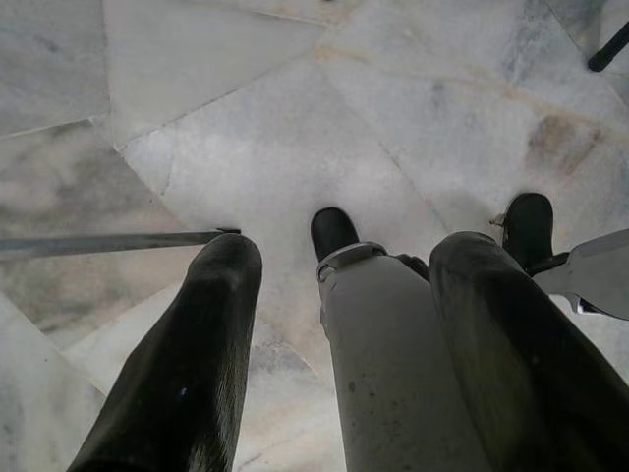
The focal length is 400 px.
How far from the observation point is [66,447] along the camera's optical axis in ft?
2.20

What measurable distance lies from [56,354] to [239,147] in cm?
45.7

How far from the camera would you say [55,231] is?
0.62m

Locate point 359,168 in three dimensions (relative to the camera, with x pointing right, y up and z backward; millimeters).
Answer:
(68, 100, -607)

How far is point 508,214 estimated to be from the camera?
2.034ft

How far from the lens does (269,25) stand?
22.68 inches

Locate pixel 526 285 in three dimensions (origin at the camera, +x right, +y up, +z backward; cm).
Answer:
(4.3, -1.0, -7.9)

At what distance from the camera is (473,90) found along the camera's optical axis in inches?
23.25

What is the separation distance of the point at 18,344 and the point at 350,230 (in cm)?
57.9

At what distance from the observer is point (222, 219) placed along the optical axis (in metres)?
0.62

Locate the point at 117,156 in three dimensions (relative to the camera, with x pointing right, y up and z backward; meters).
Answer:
(-0.302, 0.118, -0.604)

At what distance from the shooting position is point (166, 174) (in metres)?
0.61

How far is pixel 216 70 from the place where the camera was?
1.918 feet

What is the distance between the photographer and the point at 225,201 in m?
0.61

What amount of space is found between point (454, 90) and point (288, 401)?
0.56 m

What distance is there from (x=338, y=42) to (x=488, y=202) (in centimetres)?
33.1

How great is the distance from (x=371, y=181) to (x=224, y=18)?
0.32m

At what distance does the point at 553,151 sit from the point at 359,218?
31.4 centimetres
